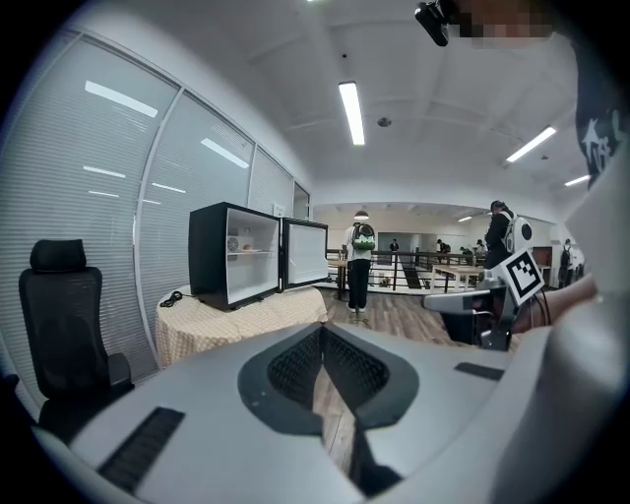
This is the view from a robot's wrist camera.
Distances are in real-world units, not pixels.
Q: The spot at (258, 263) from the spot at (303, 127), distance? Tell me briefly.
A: Looks like 2.63 meters.
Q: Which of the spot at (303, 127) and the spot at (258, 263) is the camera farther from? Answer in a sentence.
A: The spot at (303, 127) is further.
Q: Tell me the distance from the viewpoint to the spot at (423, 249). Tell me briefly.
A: Somewhere near 3.64 meters.
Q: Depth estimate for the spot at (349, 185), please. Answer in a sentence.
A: Its depth is about 3.32 meters.
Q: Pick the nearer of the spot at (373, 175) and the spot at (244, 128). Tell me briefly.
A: Should be the spot at (244, 128).
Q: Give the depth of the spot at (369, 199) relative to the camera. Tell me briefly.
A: 3.21 meters.
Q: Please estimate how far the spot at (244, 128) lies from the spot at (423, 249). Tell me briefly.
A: About 4.69 meters apart.
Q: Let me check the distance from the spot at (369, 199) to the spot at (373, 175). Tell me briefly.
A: ~0.58 meters
